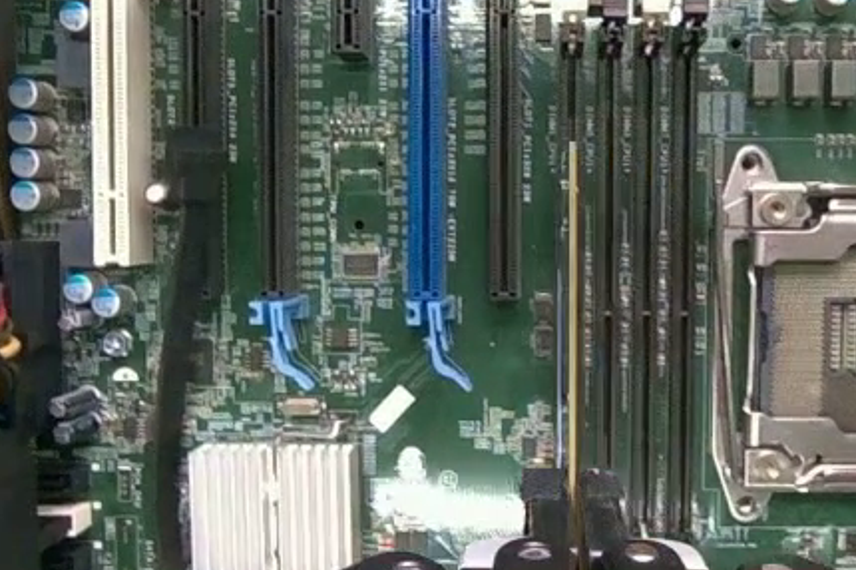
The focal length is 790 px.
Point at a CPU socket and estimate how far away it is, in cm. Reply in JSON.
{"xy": [855, 289], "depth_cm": 21.3}
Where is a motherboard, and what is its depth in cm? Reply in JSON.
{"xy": [608, 104], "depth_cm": 21.2}
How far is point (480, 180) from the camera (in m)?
0.216
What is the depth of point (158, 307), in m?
0.219
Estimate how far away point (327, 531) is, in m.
0.213
